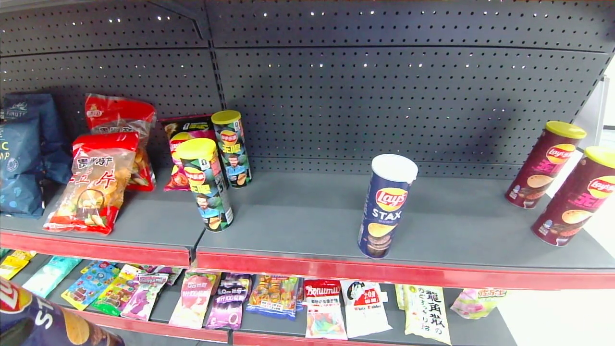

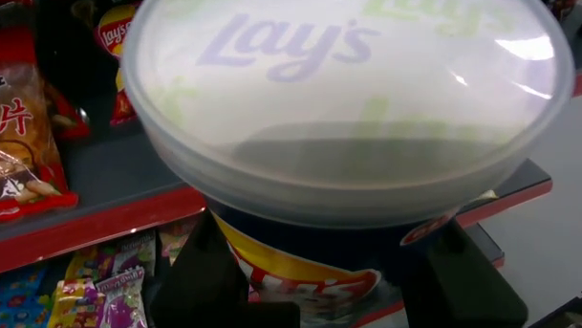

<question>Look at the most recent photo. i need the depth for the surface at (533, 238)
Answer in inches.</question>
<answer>49.7 inches</answer>
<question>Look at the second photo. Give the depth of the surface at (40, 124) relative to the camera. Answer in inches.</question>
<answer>16.5 inches</answer>
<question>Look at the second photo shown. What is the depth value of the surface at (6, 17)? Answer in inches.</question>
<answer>17.7 inches</answer>
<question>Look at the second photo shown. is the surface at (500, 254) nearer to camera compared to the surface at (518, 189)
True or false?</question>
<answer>false</answer>
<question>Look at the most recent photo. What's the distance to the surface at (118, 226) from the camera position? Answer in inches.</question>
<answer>15.4 inches</answer>
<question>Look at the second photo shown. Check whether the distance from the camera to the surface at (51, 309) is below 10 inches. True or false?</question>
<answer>false</answer>
